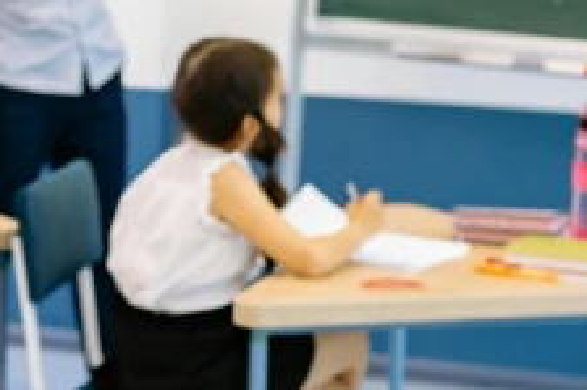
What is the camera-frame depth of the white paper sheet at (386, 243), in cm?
317.6
